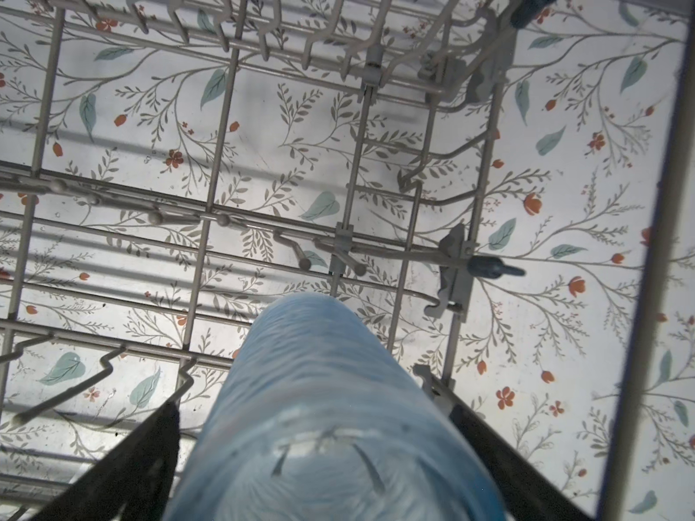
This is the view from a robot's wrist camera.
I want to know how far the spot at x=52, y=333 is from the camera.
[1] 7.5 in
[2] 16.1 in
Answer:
1
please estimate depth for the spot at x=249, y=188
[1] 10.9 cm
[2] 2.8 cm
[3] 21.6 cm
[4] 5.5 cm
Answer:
3
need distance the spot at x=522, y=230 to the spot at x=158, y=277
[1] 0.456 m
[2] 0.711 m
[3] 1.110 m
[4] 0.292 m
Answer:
4
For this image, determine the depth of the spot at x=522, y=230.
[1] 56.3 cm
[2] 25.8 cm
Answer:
2
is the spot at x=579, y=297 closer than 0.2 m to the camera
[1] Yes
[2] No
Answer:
2
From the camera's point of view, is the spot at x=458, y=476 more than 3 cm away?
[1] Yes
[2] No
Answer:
1
